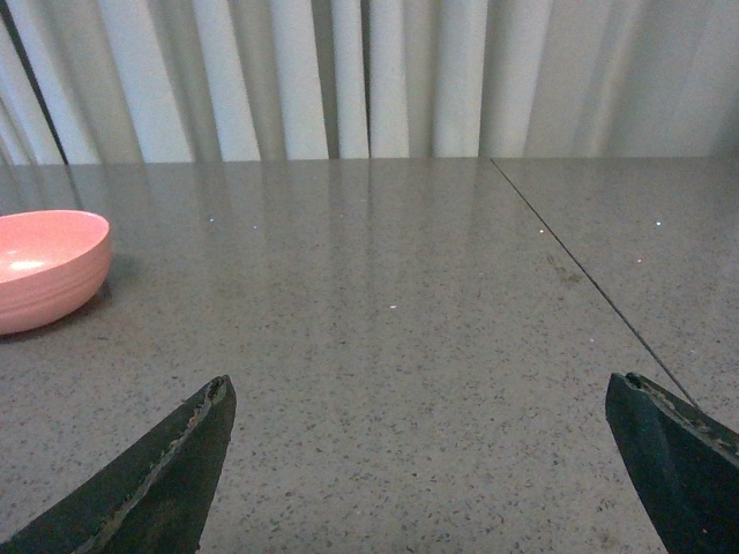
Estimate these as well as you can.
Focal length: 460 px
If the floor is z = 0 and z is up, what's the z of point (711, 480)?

0.127 m

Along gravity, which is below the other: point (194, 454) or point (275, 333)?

point (275, 333)

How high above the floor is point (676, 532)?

0.113 m

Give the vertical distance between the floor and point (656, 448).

0.123 m

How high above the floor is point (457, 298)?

0.000 m

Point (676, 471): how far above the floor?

0.123 m

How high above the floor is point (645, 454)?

0.119 m

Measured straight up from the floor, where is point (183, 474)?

0.126 m

